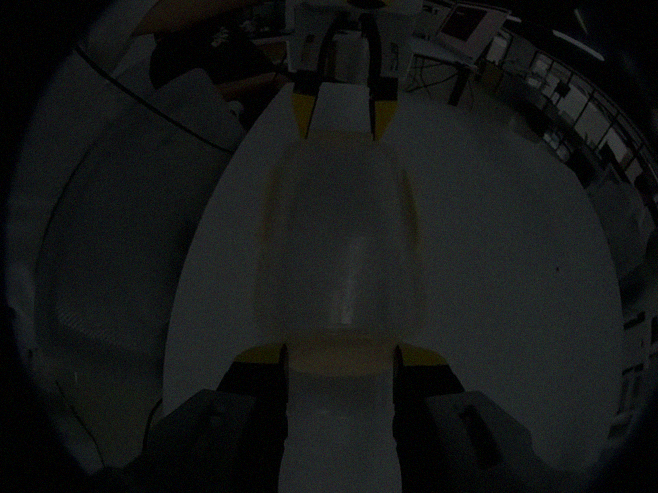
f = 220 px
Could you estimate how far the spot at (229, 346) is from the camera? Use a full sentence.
The distance between the lens and the spot at (229, 346) is 7.2 inches.
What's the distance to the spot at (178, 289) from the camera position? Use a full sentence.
The depth of the spot at (178, 289) is 8.1 inches.
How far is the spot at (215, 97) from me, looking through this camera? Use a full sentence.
The camera is separated from the spot at (215, 97) by 10.3 inches.
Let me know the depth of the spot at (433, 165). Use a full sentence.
From the lens, the spot at (433, 165) is about 12.3 inches away.
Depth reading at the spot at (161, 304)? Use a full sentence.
The spot at (161, 304) appears at a camera distance of 8.3 inches.
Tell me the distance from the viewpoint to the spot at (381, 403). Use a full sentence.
The camera is separated from the spot at (381, 403) by 6.6 inches.
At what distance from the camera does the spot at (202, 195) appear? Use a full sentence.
The camera is separated from the spot at (202, 195) by 11.5 inches.
